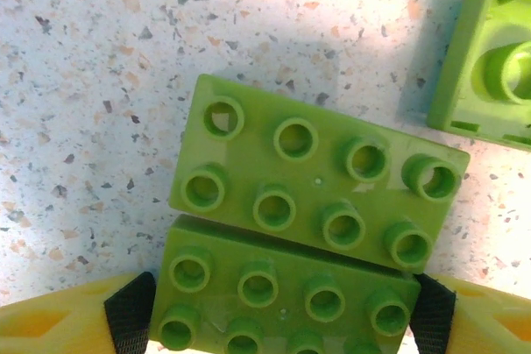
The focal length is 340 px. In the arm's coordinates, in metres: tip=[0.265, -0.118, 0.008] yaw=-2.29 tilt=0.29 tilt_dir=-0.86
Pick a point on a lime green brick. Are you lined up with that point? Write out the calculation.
Lime green brick: pixel (289, 301)
Where the gripper would land: (280, 290)
Offset right in the image: about 0.002 m
Offset up in the image: about 0.004 m
Image right, in the arm's axes = (cos(yaw), sin(yaw)) = (cos(-2.29), sin(-2.29)) = (-0.659, -0.752)
Image up, in the arm's axes = (-sin(yaw), cos(yaw)) = (0.752, -0.659)
Move = offset right * image right + offset up * image up = 0.002 * (-0.659, -0.752) + 0.004 * (0.752, -0.659) = (0.002, -0.004) m
New position = tip + move = (0.265, -0.118) + (0.002, -0.004) = (0.267, -0.122) m
Distance to move = sqrt(0.002^2 + (-0.004)^2) = 0.004 m
Lined up (within 0.02 m)? 0.004 < 0.02, so yes
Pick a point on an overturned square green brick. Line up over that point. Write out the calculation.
Overturned square green brick: pixel (508, 64)
Where the gripper would land: (280, 290)
Offset right in the image: about 0.046 m
Offset up in the image: about 0.058 m
Image right, in the arm's axes = (cos(yaw), sin(yaw)) = (cos(-2.29), sin(-2.29)) = (-0.659, -0.752)
Image up, in the arm's axes = (-sin(yaw), cos(yaw)) = (0.752, -0.659)
Move = offset right * image right + offset up * image up = 0.046 * (-0.659, -0.752) + 0.058 * (0.752, -0.659) = (0.013, -0.073) m
New position = tip + move = (0.265, -0.118) + (0.013, -0.073) = (0.278, -0.191) m
Distance to move = sqrt(0.013^2 + (-0.073)^2) = 0.074 m
Lined up before the move (within 0.02 m)? 0.074 >= 0.02, so no
